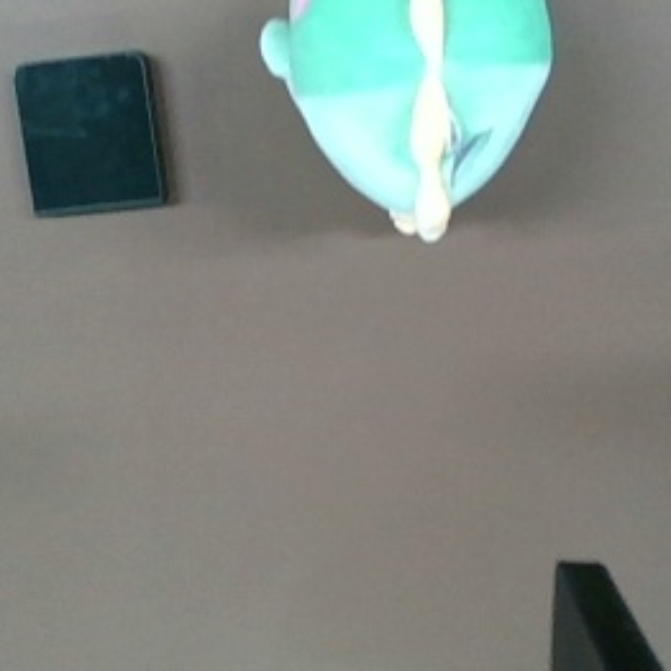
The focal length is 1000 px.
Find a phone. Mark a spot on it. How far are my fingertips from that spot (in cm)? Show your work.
Where the fingertips would meet: pixel (271, 584), depth ≈ 16.4 cm
Phone: pixel (88, 137), depth ≈ 53.9 cm
Ahead = object depth - fingertip depth = 53.9 - 16.4 = 37.5 cm
Right of the fingertips ≈ -12.4 cm
Down from the fingertips ≈ -10.7 cm
Straight-line distance = sqrt(ahead^2 + right^2 + down^2) = sqrt(37.5^2 + (-12.4)^2 + (-10.7)^2) = 40.9 cm
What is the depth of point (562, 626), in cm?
14.8
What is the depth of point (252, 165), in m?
0.546
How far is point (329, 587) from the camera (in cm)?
58.6
